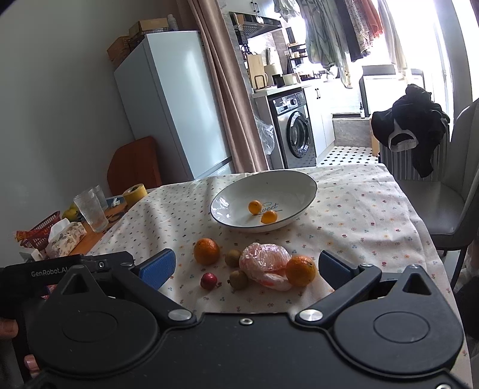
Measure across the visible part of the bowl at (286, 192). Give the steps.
Real size ≈ 19.3 cm
Opposite edges: (211, 215), (317, 189)
Apparent size = √((317 − 211)² + (215 − 189)²) = 109 px
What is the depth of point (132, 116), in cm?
124.9
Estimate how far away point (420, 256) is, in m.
0.220
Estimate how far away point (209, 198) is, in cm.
53.0
